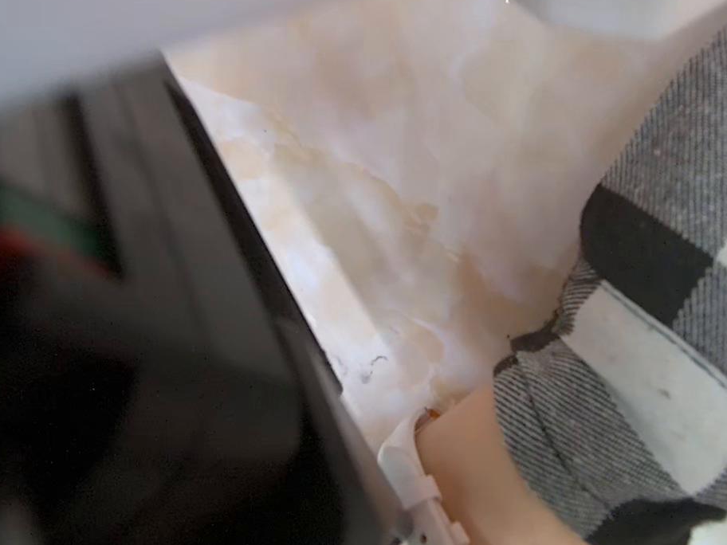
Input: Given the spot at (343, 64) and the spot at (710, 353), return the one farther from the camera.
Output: The spot at (343, 64), I'd say.
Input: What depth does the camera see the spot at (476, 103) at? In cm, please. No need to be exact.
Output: Estimated at 15 centimetres.
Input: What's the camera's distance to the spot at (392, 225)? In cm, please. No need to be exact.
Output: I'd estimate 16 centimetres.
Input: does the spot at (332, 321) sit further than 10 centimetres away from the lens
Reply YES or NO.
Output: YES.
